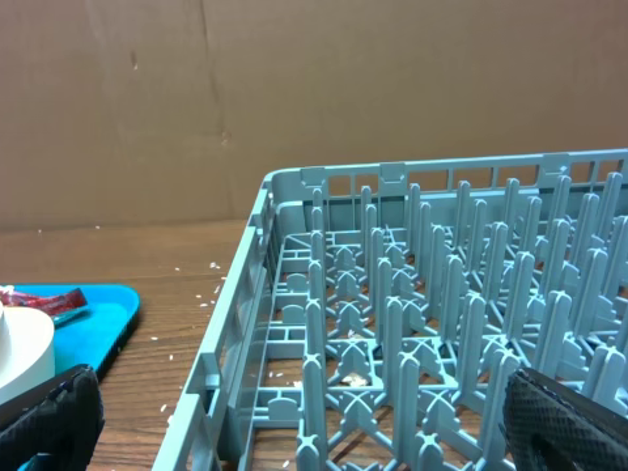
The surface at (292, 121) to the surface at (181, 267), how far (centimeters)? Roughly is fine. 24 centimeters
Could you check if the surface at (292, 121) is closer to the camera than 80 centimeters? Yes
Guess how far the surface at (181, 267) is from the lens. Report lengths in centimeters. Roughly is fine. 52 centimeters
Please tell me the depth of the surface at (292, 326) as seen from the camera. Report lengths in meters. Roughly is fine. 0.37 meters
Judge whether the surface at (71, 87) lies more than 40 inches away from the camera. No
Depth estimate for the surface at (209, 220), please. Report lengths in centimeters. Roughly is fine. 64 centimeters
